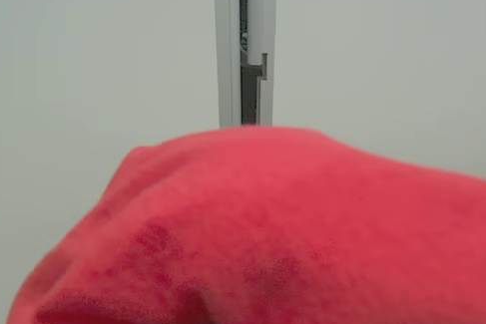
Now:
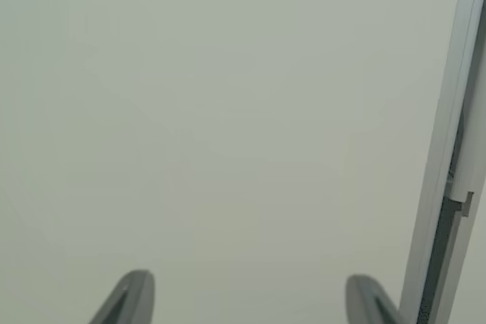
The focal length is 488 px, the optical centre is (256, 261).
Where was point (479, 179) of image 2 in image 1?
[270, 38]
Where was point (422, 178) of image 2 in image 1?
[215, 45]
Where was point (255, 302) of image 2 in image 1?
[78, 203]
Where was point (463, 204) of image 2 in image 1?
[261, 68]
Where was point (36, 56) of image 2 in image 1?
out of view
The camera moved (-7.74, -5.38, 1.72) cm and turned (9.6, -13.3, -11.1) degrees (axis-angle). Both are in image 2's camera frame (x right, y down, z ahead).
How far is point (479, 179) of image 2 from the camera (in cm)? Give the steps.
Same point in image 1: (270, 38)
Lens distortion: small
Without the rotation = (270, 38) rotated by (-9.6, 13.3, 11.1) degrees = (416, 141)
Parallax in x = 416 − 479 = -63 px
Pixels from centre = 416 − 256 = 160 px
Depth = (focal length × move right − pixels from centre × move ahead) ÷ parallax = (488 × (-7.74) − 160 × 1.72) ÷ (-63) = (-3777.12 − 275.2) ÷ (-63) = -4052.32 ÷ (-63) = 64.3 cm
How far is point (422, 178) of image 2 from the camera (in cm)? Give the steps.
Same point in image 1: (215, 45)
Lens distortion: small
Without the rotation = (215, 45) rotated by (-9.6, 13.3, 11.1) degrees = (361, 141)
Parallax in x = 361 − 422 = -61 px
Pixels from centre = 361 − 256 = 105 px
Depth = (focal length × move right − pixels from centre × move ahead) ÷ parallax = (488 × (-7.74) − 105 × 1.72) ÷ (-61) = (-3777.12 − 180.6) ÷ (-61) = -3957.72 ÷ (-61) = 64.9 cm
